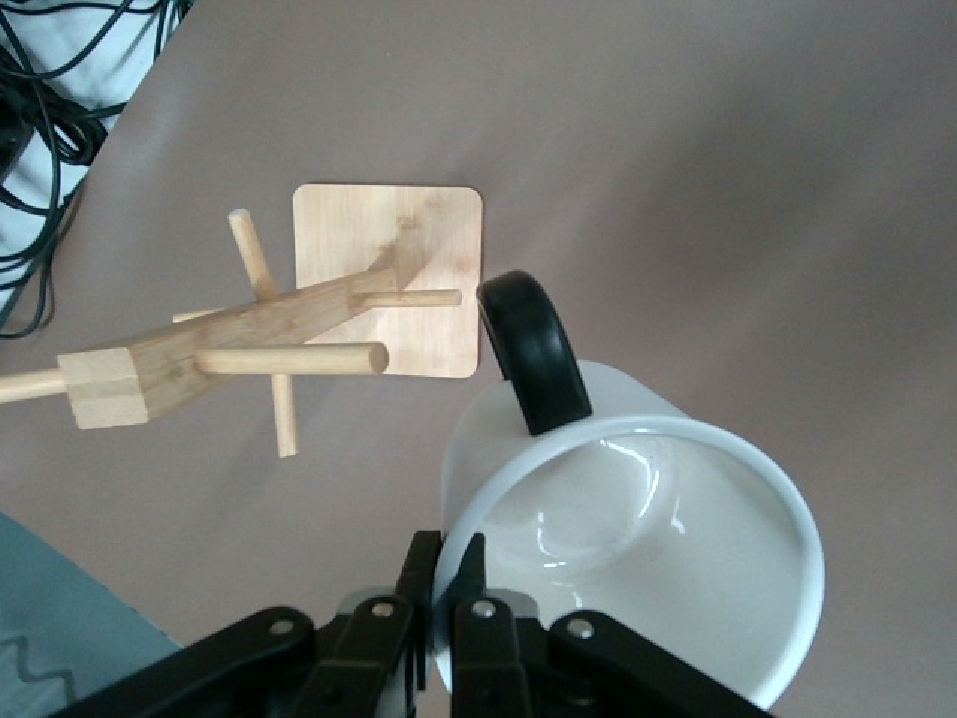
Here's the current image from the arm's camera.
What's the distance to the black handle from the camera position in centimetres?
About 13.0 centimeters.
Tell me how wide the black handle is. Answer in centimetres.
About 1.6 centimeters.
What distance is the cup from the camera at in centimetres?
About 20.9 centimeters.
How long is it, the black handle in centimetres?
About 3.7 centimeters.
